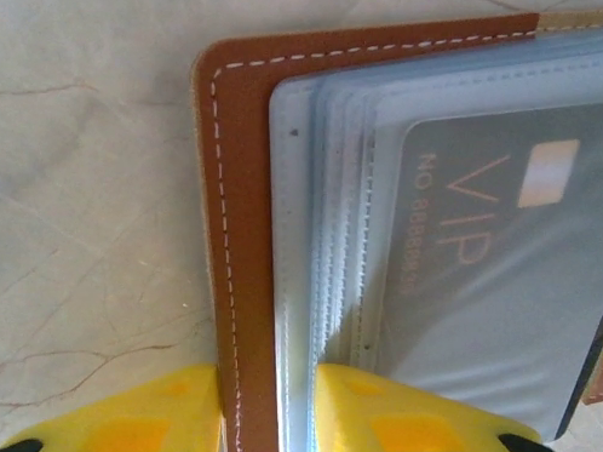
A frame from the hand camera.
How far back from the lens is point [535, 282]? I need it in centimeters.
9.7 cm.
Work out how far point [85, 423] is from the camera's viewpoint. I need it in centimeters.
6.7 cm.
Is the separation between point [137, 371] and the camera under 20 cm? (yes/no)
Yes.
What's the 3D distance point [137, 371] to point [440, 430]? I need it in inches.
2.2 in.
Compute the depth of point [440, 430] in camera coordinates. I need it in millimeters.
71 mm.
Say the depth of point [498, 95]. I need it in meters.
0.074 m.
